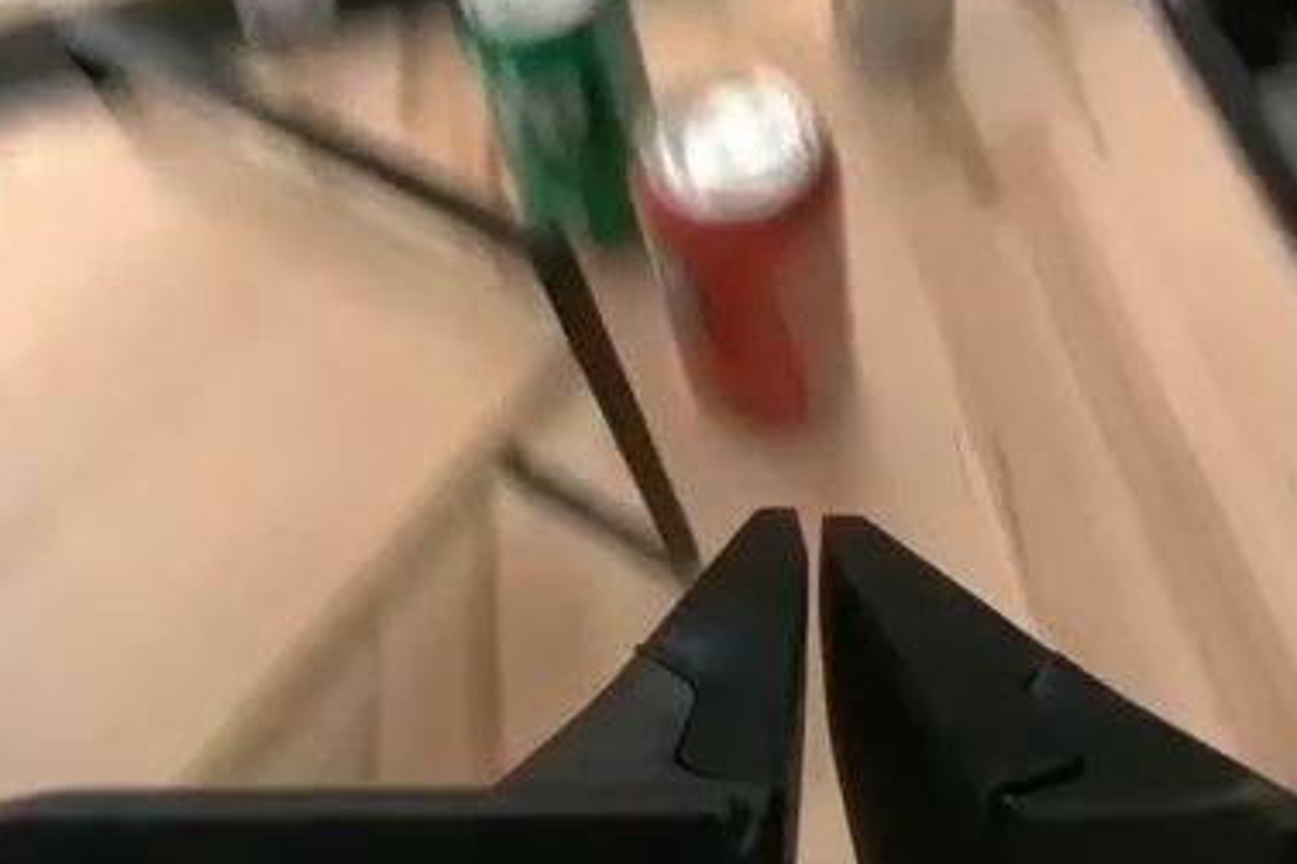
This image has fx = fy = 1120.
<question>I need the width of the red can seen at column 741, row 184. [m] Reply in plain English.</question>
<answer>Looks like 0.058 metres.</answer>
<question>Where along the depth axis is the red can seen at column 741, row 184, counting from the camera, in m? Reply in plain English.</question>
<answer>That's 0.326 metres.</answer>
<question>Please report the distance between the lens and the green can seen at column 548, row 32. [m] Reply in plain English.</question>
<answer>The green can seen at column 548, row 32 sits about 0.387 metres away.</answer>
